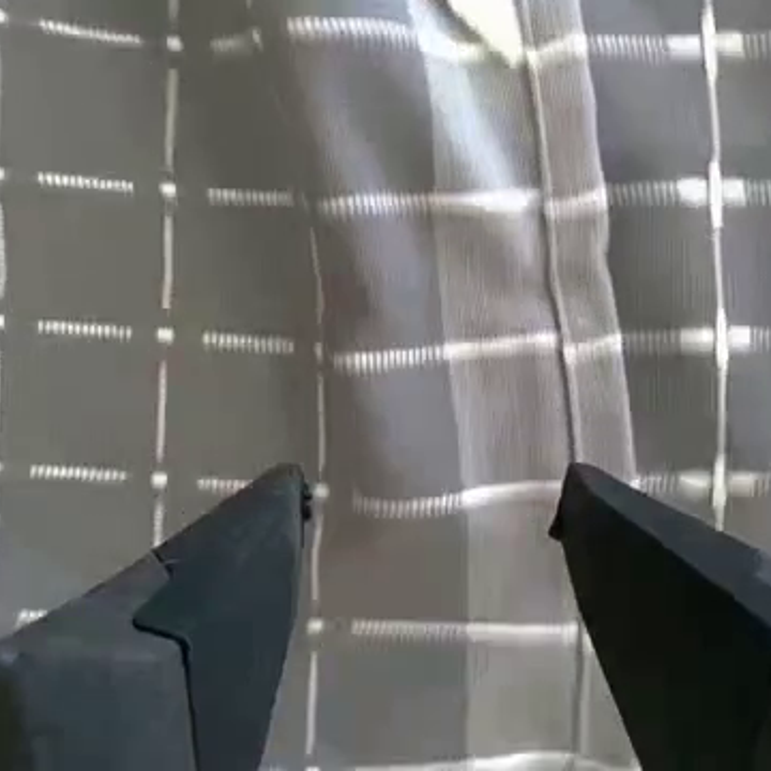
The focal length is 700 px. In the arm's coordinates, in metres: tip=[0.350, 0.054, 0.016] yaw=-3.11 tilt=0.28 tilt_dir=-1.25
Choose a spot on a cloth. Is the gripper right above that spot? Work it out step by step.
Cloth: pixel (144, 247)
Spot straight below the gripper: (454, 455)
Offset right in the picture ≈ -0.069 m
Offset up in the picture ≈ 0.046 m
Picture right, in the arm's axes = (cos(yaw), sin(yaw)) = (cos(-3.11), sin(-3.11)) = (-1.000, -0.032)
Picture up, in the arm's axes = (-sin(yaw), cos(yaw)) = (0.032, -1.000)
Move = offset right * picture right + offset up * picture up = -0.069 * (-1.000, -0.032) + 0.046 * (0.032, -1.000) = (0.070, -0.044) m
New position = tip + move = (0.350, 0.054) + (0.070, -0.044) = (0.420, 0.010) m
Distance to move = sqrt(0.070^2 + (-0.044)^2) = 0.083 m
Lined up (within 0.02 m)? 0.083 >= 0.02, so no
